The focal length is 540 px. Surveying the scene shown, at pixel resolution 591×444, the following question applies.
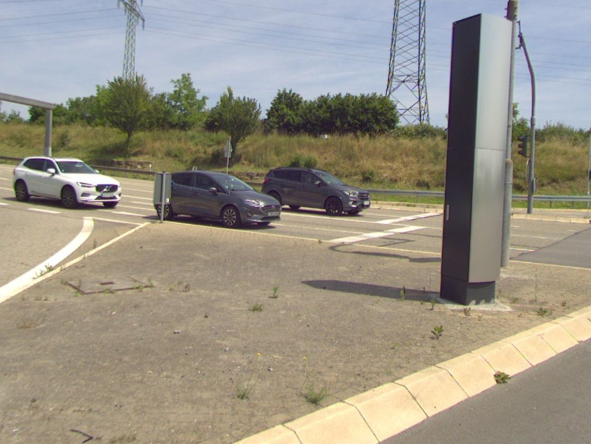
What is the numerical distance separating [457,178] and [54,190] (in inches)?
618

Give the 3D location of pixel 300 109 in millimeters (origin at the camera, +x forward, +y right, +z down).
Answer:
(49874, 476, -10045)

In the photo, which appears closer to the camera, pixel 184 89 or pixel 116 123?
pixel 116 123

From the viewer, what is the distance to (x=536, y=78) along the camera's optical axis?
21666 mm

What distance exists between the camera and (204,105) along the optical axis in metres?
58.6

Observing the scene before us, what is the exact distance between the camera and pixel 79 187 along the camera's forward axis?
1750cm

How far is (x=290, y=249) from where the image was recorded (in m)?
9.52

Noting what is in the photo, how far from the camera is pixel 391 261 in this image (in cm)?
862

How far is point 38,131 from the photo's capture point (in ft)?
201

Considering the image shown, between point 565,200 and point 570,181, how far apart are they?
275 cm

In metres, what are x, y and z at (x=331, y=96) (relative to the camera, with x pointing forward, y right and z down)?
(47.92, 3.16, -10.80)

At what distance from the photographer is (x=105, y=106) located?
49771 mm

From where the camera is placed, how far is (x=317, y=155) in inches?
1746

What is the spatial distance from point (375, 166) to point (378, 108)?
7.17 metres

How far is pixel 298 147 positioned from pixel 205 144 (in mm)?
9590

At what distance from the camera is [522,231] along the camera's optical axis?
1677 cm

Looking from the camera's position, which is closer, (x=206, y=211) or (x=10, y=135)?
(x=206, y=211)

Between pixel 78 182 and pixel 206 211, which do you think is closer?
pixel 206 211

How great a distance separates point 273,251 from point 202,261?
1563mm

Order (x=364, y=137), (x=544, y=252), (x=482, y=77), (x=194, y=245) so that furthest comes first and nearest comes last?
1. (x=364, y=137)
2. (x=544, y=252)
3. (x=194, y=245)
4. (x=482, y=77)

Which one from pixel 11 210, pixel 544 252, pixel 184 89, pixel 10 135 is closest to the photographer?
pixel 544 252

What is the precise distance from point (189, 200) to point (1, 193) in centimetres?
1089

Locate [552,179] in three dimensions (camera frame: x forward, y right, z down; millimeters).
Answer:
(38424, 17798, -2923)
